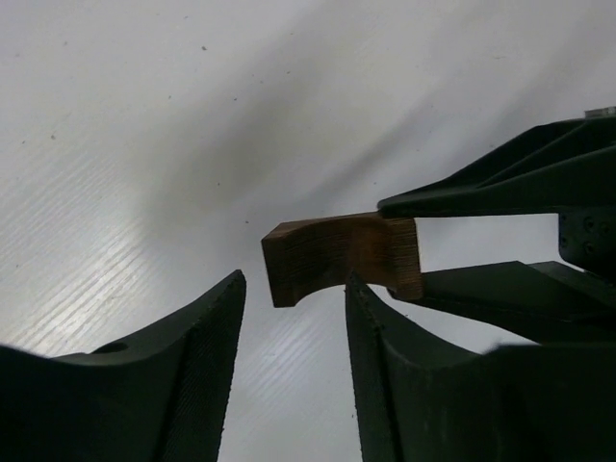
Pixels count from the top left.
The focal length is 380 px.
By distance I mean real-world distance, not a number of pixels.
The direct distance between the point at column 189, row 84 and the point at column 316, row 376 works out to 217 millimeters.
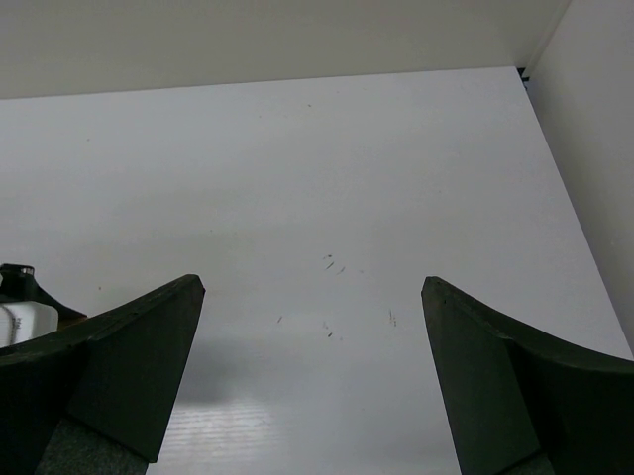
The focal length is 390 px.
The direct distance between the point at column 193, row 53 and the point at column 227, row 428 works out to 455 millimeters.
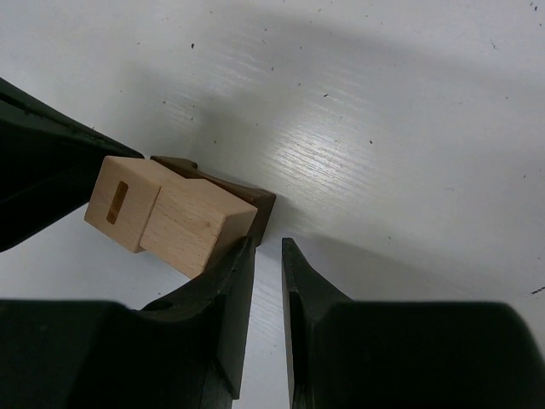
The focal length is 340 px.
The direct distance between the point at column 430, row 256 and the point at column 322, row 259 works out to 51 millimeters.
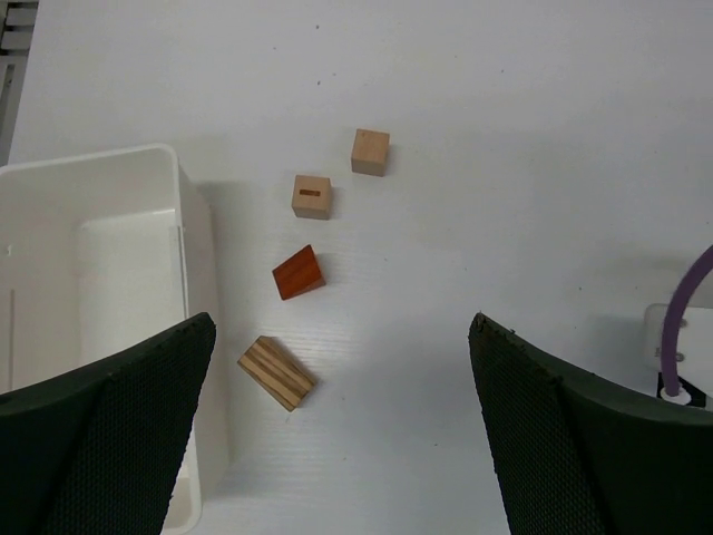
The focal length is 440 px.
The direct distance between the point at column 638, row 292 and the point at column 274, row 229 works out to 332 millimeters.
